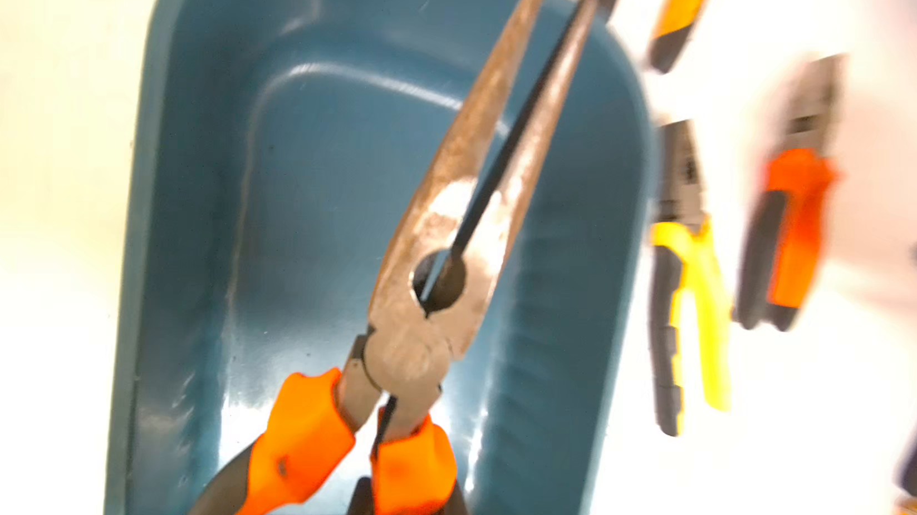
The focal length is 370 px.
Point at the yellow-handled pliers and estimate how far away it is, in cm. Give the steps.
Location: (682, 237)
Edge pixels: (653, 277), (721, 278)
Span in the image = √((721 − 653)² + (278 − 277)²) = 68 px
True span ≈ 4.1 cm
Distance from the camera = focal length × true span / span in the image = 370 × 4.1 / 68 = 22.3 cm
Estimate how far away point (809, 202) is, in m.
0.233
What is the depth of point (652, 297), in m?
0.224
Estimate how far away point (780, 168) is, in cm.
23.6
